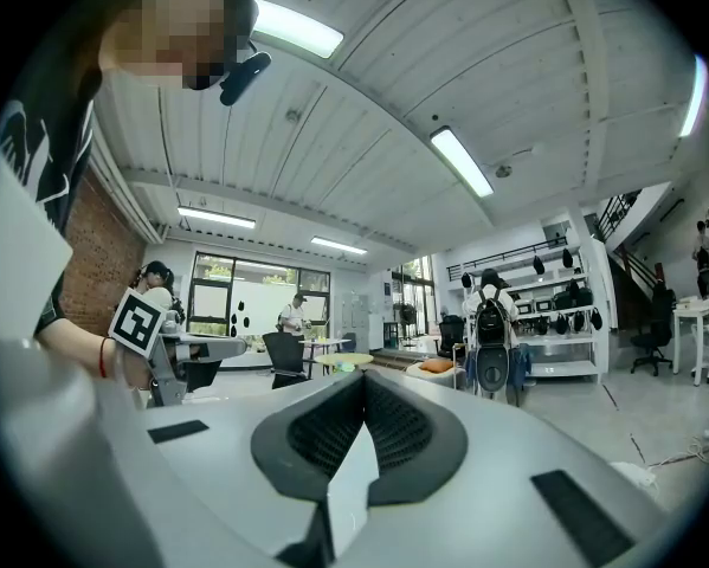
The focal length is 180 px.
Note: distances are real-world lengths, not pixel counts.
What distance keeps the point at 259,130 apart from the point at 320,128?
2.066 ft

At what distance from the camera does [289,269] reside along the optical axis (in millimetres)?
4692

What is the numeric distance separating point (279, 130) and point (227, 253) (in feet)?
11.260

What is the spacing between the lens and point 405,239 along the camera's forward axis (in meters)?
3.899

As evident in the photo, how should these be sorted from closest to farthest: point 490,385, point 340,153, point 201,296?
1. point 490,385
2. point 340,153
3. point 201,296

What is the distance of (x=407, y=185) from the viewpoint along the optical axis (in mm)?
2219

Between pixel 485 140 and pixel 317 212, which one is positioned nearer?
pixel 485 140

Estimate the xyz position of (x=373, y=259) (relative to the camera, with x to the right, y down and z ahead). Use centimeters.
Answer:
(55.6, -71.7, 519.2)

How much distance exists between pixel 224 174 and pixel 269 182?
627mm

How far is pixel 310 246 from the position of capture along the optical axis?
14.044 feet

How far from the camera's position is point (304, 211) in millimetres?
2755

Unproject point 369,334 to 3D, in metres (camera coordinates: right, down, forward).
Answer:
(0.431, 1.436, 4.945)

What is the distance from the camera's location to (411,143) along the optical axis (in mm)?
1414

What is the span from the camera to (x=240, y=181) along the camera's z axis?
2052mm

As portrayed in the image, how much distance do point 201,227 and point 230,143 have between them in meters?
2.500

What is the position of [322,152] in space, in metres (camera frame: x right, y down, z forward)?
(-0.373, -1.477, 1.722)

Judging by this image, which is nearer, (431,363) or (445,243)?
(431,363)

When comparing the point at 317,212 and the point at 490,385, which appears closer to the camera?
the point at 490,385

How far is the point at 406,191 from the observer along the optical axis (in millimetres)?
2342

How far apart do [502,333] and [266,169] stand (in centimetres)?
320.2

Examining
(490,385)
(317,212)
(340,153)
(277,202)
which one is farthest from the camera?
(317,212)

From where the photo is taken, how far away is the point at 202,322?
335.6 cm

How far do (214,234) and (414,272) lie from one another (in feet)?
18.884
